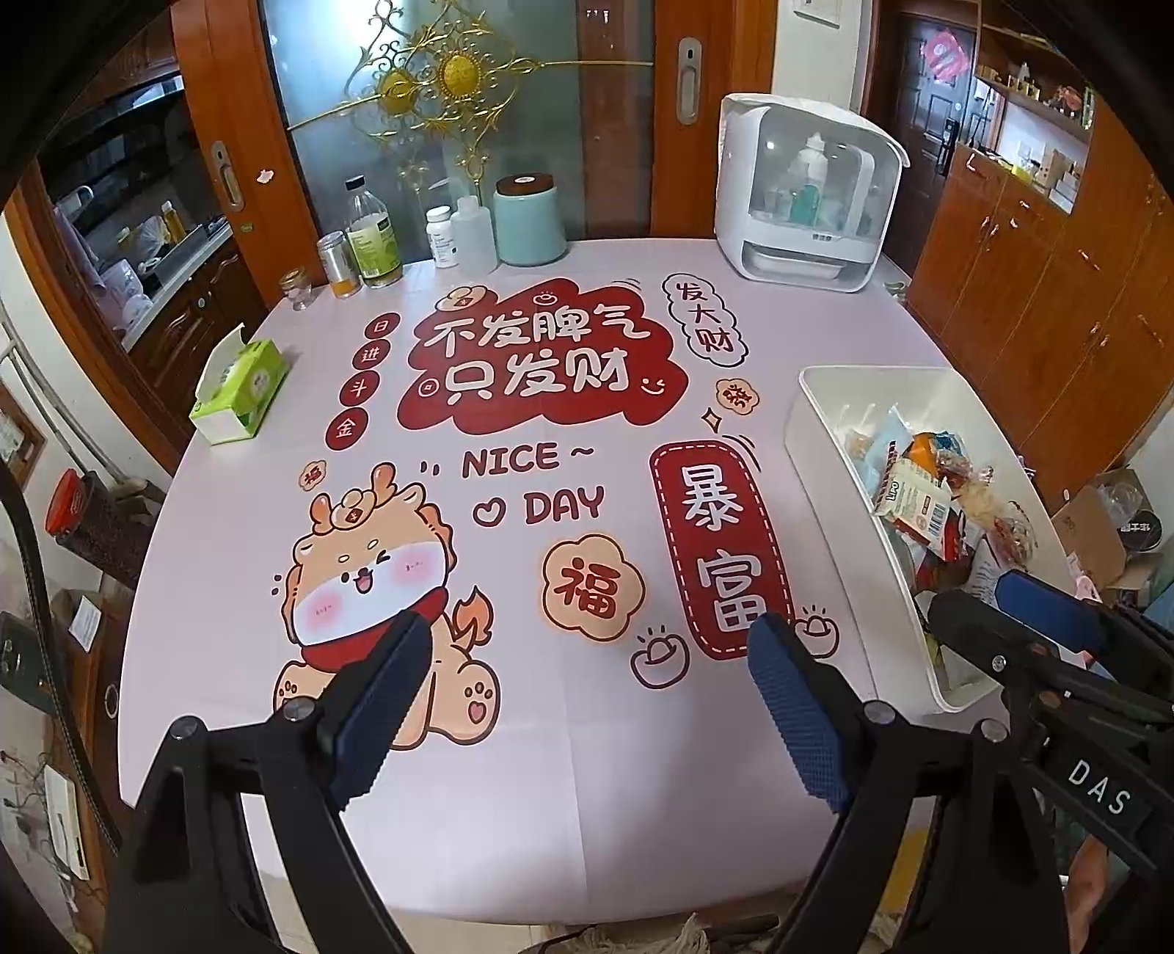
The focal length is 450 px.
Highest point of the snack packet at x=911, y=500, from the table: 0.103 m
